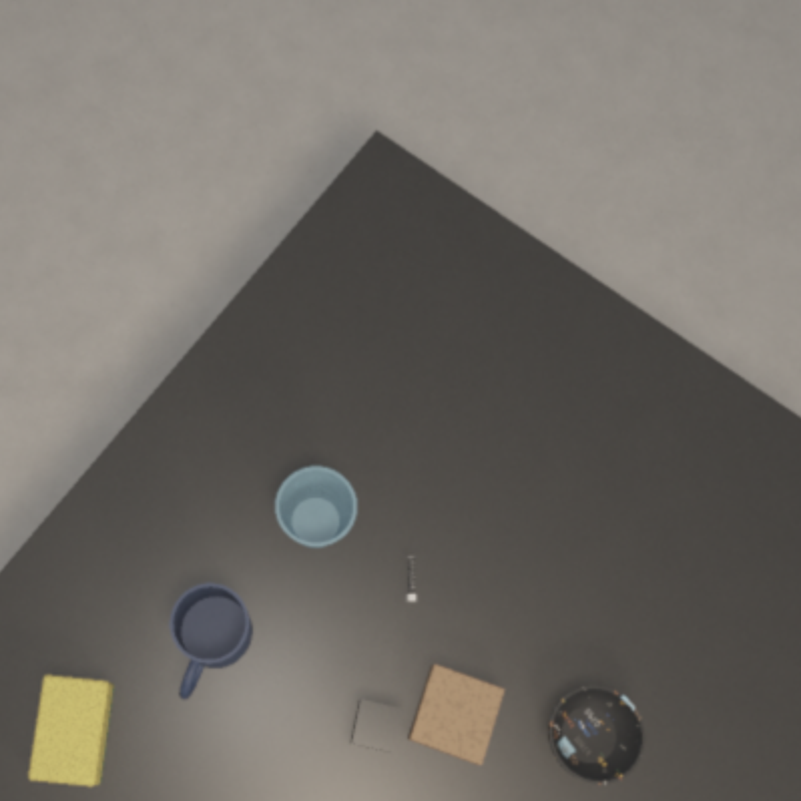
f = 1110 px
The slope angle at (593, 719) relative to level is 2 degrees.
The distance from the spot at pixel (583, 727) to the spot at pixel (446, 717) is 141 mm.
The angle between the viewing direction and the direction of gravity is 18 degrees.
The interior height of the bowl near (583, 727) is 32 mm.
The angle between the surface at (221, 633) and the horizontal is 0 degrees.
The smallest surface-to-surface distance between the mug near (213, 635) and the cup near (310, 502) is 75 mm.
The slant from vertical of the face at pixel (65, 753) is 90 degrees.
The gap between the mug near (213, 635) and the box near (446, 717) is 177 mm.
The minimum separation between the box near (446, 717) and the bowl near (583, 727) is 49 mm.
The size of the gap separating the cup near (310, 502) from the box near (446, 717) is 152 mm.
